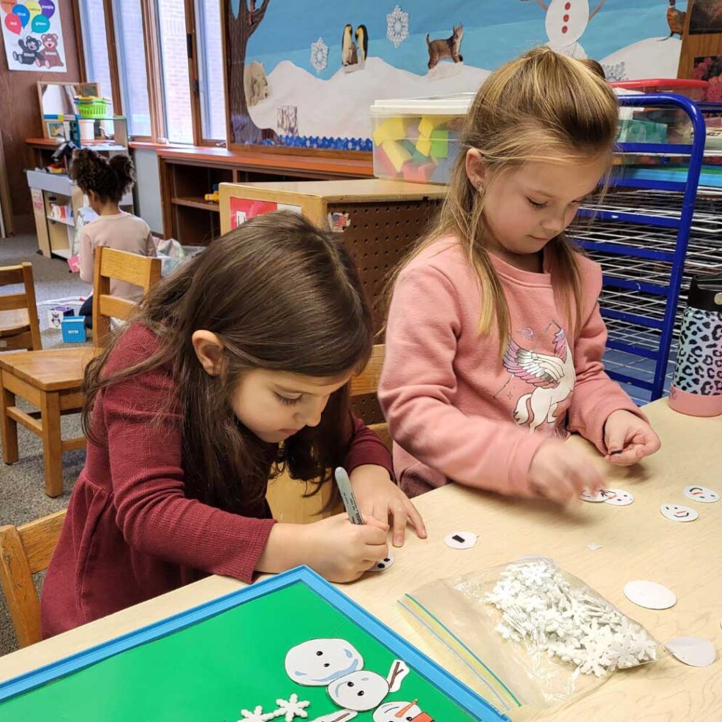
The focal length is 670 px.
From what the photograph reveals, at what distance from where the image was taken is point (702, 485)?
82 centimetres

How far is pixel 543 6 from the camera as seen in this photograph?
2061 mm

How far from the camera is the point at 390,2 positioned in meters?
2.67

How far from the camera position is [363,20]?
9.32ft

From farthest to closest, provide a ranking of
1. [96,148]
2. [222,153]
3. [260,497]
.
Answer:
1. [96,148]
2. [222,153]
3. [260,497]

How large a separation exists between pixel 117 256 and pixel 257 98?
6.11 feet

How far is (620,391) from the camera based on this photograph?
1027mm

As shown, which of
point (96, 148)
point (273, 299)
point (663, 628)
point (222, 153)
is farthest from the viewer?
point (96, 148)

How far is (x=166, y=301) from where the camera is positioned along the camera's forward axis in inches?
31.1

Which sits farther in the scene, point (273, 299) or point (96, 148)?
point (96, 148)

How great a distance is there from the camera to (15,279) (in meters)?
2.28

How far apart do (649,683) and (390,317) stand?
0.56 m

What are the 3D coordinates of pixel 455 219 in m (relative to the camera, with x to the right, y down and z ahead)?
(0.14, -0.21, 0.99)

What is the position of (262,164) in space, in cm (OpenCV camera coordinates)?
(-46, -91, 309)

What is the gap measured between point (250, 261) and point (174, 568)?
39cm

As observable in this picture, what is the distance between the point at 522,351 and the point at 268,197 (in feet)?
2.22

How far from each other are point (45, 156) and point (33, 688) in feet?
21.1

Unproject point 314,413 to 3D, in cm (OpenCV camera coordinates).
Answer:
(-5, 6, 73)

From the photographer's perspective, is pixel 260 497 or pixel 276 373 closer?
pixel 276 373

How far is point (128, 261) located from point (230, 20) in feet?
7.19

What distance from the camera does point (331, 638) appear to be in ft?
1.63

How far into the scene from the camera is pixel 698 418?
1.03 m

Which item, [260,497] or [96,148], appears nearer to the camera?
[260,497]
